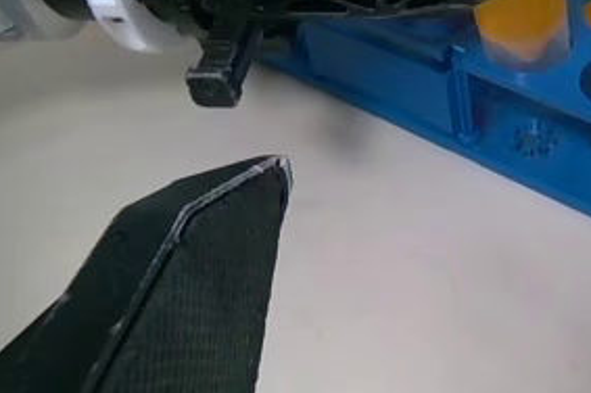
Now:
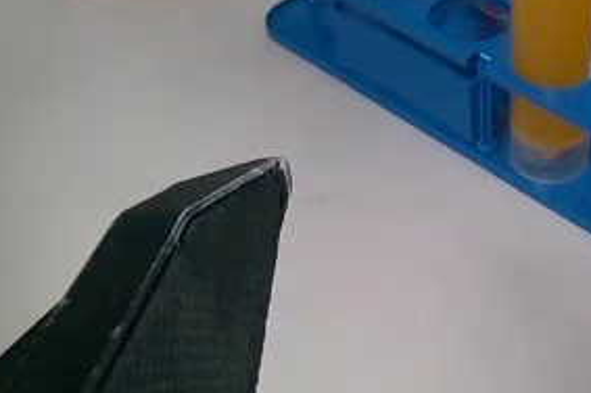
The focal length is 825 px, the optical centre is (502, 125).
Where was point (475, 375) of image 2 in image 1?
[480, 359]
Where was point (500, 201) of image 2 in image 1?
[487, 190]
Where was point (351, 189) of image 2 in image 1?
[339, 192]
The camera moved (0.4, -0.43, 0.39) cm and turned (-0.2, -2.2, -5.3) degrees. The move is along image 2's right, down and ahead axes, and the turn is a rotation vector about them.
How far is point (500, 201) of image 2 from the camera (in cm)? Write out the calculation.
Same point in image 1: (487, 190)
Lens distortion: small
With the camera's turn undone = (487, 190) rotated by (0.2, 2.2, 5.3) degrees = (513, 187)
Shift in y = 187 - 201 = -14 px
Pixels from centre = 187 - 125 = 62 px
Depth = (focal length × move down - pixels from centre × move ahead) / shift = (825 × (-0.43) - 62 × 0.39) / (-14) = (-354.75 - 24.18) / (-14) = -378.93 / (-14) = 27.1 cm
